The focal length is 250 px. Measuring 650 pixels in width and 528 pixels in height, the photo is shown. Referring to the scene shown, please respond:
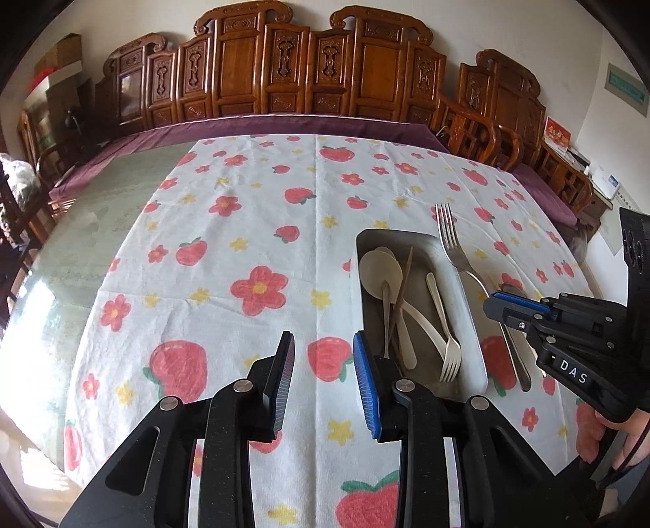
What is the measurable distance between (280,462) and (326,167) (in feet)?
1.63

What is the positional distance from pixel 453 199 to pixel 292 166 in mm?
343

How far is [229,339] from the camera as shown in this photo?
0.828ft

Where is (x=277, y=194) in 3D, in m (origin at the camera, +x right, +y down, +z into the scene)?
(-0.082, -0.143, 0.413)

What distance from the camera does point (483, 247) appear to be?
1.240 ft

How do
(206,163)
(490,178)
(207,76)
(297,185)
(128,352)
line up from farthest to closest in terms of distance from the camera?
(207,76) → (490,178) → (206,163) → (297,185) → (128,352)

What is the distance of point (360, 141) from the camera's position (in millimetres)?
590

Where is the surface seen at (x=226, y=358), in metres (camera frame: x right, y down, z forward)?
(-0.103, 0.086, 0.240)

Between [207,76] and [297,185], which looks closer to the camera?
[297,185]

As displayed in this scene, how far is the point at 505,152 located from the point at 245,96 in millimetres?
1263

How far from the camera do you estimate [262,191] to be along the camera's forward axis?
1.361 feet

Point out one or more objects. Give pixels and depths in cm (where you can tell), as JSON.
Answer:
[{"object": "tray", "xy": [421, 298], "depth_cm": 30.2}, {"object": "floral cloth", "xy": [251, 227], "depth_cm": 35.7}, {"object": "beige fork", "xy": [449, 357], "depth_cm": 23.0}, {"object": "held fork", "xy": [451, 240]}, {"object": "glass-topped table", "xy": [72, 243]}]

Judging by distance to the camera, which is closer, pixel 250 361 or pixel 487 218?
pixel 250 361

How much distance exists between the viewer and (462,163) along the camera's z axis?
597 millimetres

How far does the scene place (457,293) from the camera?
256 millimetres

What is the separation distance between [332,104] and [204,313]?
1188mm

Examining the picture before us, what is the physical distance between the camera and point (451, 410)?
7.1 cm

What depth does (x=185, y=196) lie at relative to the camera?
1.319 ft
